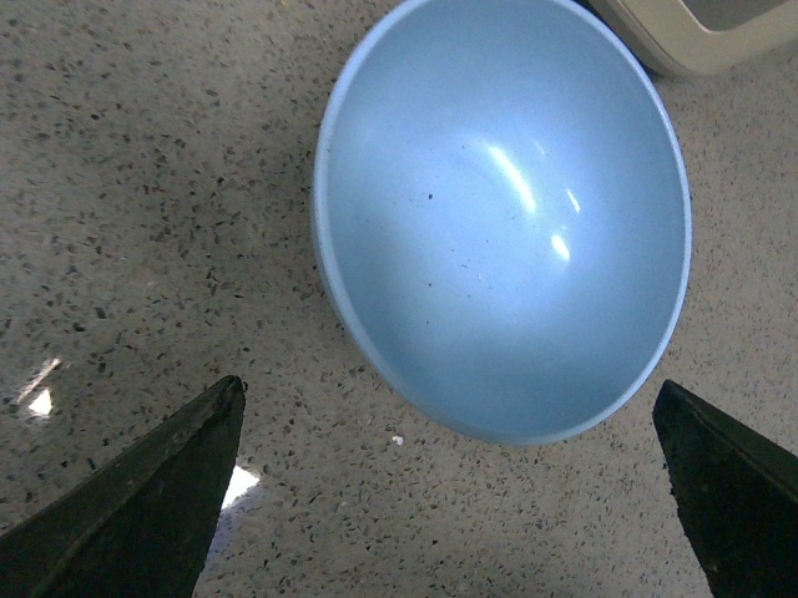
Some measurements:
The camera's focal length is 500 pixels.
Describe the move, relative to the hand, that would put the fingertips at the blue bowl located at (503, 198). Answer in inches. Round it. Right: 1 inch, up: 0 inches, forward: 4 inches.
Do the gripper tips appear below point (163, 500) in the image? No.
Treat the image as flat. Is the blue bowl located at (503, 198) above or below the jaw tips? The blue bowl located at (503, 198) appears above the jaw tips in the image.
